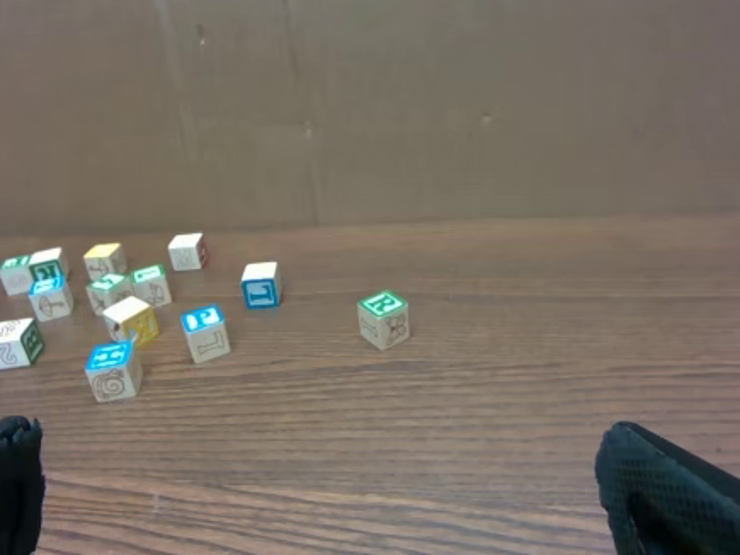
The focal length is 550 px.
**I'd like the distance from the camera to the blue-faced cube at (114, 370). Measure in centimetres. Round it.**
Approximately 39 cm.

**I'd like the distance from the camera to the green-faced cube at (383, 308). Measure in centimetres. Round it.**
Approximately 42 cm.

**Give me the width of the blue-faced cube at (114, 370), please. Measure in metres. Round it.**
Approximately 0.04 m.

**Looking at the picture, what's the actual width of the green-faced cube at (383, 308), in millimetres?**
Approximately 39 mm.

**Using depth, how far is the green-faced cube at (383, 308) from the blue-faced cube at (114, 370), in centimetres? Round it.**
Approximately 20 cm.

